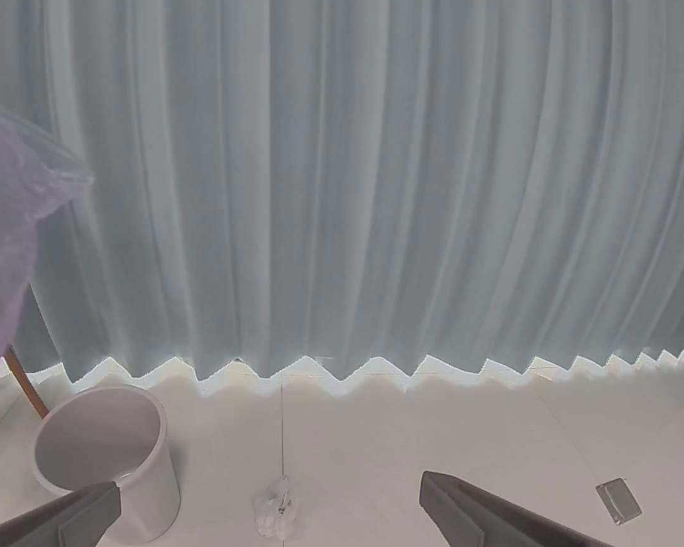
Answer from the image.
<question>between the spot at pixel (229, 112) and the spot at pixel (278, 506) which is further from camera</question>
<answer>the spot at pixel (229, 112)</answer>
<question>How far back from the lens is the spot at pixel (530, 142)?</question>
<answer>approx. 0.665m</answer>
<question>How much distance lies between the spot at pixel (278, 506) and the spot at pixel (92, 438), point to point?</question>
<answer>approx. 0.374m</answer>
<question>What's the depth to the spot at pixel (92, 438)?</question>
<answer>approx. 0.438m</answer>
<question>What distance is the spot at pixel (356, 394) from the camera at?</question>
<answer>approx. 0.815m</answer>
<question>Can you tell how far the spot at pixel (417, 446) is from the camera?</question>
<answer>approx. 0.679m</answer>
